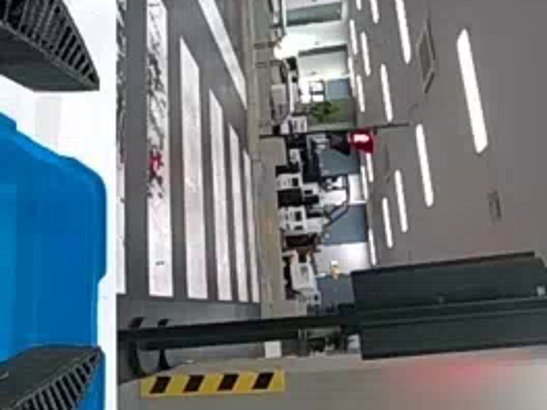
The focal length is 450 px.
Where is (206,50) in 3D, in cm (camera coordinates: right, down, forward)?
(-72.2, -164.6, 481.6)

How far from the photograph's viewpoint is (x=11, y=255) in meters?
0.48

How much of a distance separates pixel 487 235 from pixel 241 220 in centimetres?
285.9

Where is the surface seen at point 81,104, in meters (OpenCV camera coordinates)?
(-0.279, -0.146, 0.650)

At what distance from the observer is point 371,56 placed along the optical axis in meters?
7.59

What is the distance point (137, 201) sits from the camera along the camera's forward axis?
105.11 inches

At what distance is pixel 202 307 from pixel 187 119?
1.61 m

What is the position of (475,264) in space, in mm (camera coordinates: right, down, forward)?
(772, 227, 1731)

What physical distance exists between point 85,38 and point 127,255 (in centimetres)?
192.0

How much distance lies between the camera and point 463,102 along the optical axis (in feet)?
16.06

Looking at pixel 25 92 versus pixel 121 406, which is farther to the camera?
pixel 121 406

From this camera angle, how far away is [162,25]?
11.335 feet

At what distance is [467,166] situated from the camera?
4959 millimetres

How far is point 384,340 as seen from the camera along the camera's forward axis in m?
1.69

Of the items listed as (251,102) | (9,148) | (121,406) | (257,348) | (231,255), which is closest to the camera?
(9,148)

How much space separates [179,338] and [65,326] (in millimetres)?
1287

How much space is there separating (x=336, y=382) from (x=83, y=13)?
2.10 meters

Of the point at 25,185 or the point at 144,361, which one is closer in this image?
the point at 25,185

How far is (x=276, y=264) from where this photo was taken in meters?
7.37

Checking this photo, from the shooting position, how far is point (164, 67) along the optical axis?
3.39m

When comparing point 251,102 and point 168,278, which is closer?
point 168,278

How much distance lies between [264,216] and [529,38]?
4921 millimetres

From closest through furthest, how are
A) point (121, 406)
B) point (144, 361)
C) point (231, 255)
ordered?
point (121, 406)
point (144, 361)
point (231, 255)
